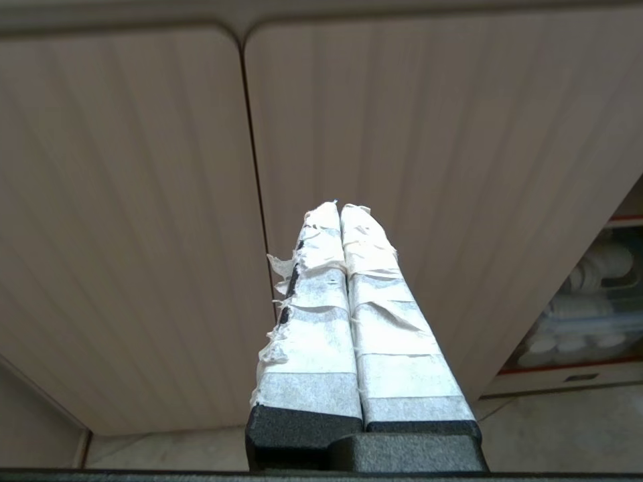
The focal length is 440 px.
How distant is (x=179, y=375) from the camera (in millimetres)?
714

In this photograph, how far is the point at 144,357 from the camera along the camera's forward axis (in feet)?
2.16

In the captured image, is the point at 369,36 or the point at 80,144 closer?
the point at 369,36

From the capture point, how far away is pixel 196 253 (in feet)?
1.60

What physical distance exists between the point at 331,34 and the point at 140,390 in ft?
2.22

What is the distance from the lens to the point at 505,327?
0.71m

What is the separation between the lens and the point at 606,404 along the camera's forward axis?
102.3 cm

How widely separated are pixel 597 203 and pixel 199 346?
0.55 metres

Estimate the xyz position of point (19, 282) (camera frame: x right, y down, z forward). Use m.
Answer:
(-0.358, 0.049, 0.498)

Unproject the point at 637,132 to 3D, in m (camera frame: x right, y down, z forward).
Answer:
(0.301, -0.104, 0.428)

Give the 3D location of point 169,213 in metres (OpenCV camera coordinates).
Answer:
(-0.155, -0.028, 0.436)

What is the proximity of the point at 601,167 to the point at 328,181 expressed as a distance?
28.3 centimetres

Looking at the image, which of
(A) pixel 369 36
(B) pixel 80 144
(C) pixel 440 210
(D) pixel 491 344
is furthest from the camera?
(D) pixel 491 344

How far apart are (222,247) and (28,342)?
0.36m

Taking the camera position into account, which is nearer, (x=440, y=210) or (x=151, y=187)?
(x=151, y=187)

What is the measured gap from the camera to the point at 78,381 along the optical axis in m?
0.71

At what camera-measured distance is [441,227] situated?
50.5cm

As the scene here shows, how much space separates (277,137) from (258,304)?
266 millimetres

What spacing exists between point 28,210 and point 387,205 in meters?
0.36

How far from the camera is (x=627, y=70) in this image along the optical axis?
0.38 meters

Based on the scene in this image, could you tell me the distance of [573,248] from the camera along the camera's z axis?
56.3cm

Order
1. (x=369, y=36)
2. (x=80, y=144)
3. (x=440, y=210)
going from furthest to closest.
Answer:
(x=440, y=210)
(x=80, y=144)
(x=369, y=36)

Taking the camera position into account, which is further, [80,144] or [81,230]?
[81,230]
